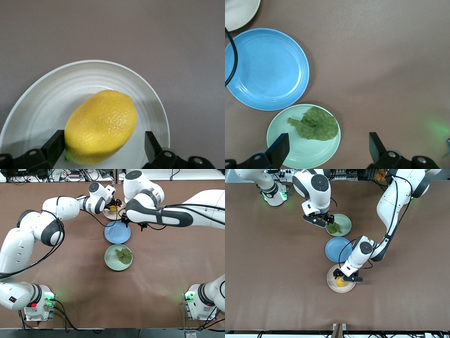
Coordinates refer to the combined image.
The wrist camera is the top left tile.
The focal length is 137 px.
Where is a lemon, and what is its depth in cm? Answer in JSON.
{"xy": [102, 127], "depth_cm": 12.0}
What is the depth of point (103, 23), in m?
0.205
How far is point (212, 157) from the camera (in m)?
0.248
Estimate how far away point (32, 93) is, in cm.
13.9
